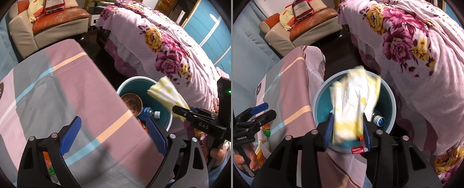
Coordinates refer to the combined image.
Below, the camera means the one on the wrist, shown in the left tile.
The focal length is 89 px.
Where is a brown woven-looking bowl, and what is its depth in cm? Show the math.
Location: (132, 104)
Edges: (127, 93), (141, 112)
Size in the image = √((141 − 127)² + (112 − 93)²) = 24 px
Actual size ≈ 9.8 cm
Distance from the camera = focal length × actual size ÷ size in the image = 89 × 9.8 ÷ 24 = 36.3 cm
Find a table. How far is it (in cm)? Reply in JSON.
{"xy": [65, 90], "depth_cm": 18.0}
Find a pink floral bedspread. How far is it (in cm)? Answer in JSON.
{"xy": [166, 47], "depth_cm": 29.2}
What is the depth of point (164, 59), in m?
0.315
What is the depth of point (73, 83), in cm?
19.1
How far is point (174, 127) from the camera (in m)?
0.376
